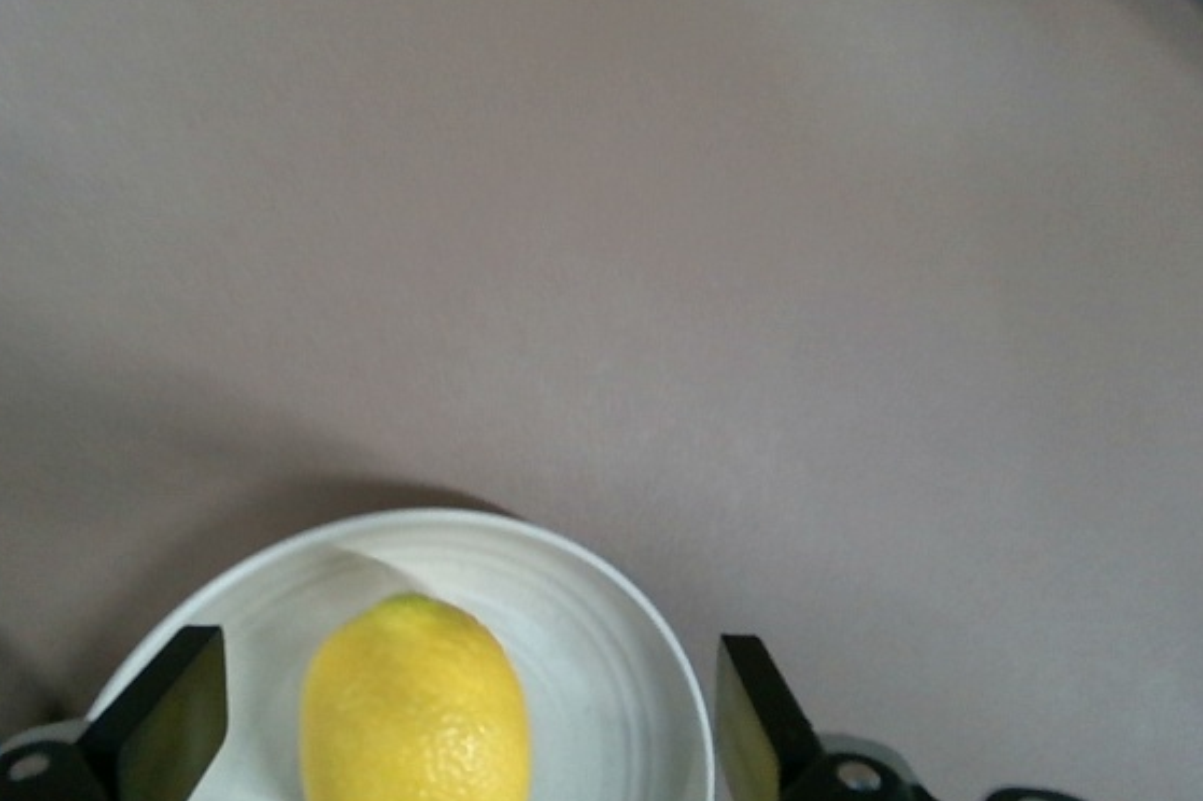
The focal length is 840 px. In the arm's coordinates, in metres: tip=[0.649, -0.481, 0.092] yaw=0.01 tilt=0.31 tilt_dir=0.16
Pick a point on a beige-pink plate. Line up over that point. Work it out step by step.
Beige-pink plate: at (627, 675)
Spot straight below the gripper: (424, 592)
Offset right in the image ≈ 0.070 m
Offset up in the image ≈ -0.045 m
Image right, in the arm's axes = (cos(yaw), sin(yaw)) = (cos(0.01), sin(0.01)) = (1.000, 0.010)
Image up, in the arm's axes = (-sin(yaw), cos(yaw)) = (-0.010, 1.000)
Move = offset right × image right + offset up × image up = 0.070 × (1.000, 0.010) + (-0.045) × (-0.010, 1.000) = (0.070, -0.044) m
Goal = tip + move = (0.649, -0.481) + (0.070, -0.044) = (0.719, -0.525) m
Length of the move = √(0.070² + (-0.044)²) = 0.083 m
Lined up to begin with (within 0.02 m)? 0.083 ≥ 0.02, so no
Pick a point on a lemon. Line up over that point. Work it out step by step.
Lemon: at (418, 728)
Spot straight below the gripper: (424, 592)
Offset right in the image ≈ -0.006 m
Offset up in the image ≈ -0.025 m
Image right, in the arm's axes = (cos(yaw), sin(yaw)) = (cos(0.01), sin(0.01)) = (1.000, 0.010)
Image up, in the arm's axes = (-sin(yaw), cos(yaw)) = (-0.010, 1.000)
Move = offset right × image right + offset up × image up = -0.006 × (1.000, 0.010) + (-0.025) × (-0.010, 1.000) = (-0.006, -0.025) m
Goal = tip + move = (0.649, -0.481) + (-0.006, -0.025) = (0.643, -0.506) m
Length of the move = √((-0.006)² + (-0.025)²) = 0.026 m
Lined up to begin with (within 0.02 m)? 0.026 ≥ 0.02, so no
